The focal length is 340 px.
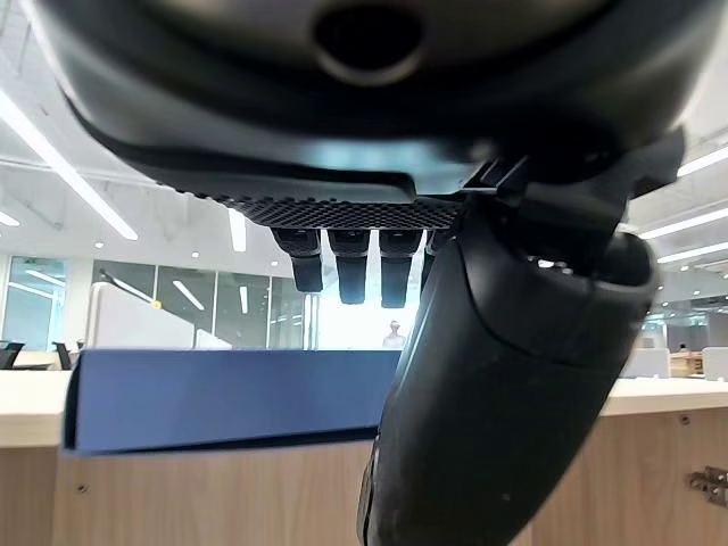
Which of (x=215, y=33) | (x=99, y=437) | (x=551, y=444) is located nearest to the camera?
(x=215, y=33)

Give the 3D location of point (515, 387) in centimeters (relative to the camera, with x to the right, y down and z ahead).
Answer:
(2.4, 1.8, 6.1)

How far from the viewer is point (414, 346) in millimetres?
73

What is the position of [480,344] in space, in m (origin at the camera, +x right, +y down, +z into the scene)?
(0.018, 0.010, 0.061)

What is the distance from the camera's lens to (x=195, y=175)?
0.204ft

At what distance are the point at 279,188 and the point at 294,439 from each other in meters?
0.11

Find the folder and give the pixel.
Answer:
[226,398]

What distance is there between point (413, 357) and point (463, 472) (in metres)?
0.02

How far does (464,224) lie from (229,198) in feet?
0.16

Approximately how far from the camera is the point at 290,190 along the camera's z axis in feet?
0.22

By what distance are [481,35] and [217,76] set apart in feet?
0.12

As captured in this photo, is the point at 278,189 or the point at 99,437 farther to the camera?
the point at 99,437

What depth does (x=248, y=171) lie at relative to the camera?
2.43 inches

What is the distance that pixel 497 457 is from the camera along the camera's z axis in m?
0.07

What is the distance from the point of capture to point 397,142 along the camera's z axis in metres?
0.05

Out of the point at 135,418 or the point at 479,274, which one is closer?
the point at 479,274

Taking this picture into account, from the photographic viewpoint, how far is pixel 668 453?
46.5 cm

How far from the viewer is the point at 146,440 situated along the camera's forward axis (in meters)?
0.11
